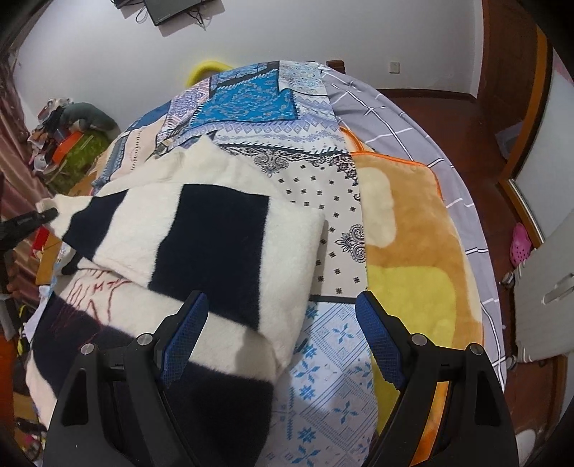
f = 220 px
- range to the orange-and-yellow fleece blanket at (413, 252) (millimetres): 223
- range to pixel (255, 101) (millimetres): 457
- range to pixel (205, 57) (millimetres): 996
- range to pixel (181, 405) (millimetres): 102
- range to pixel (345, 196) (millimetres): 270
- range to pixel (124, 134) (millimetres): 604
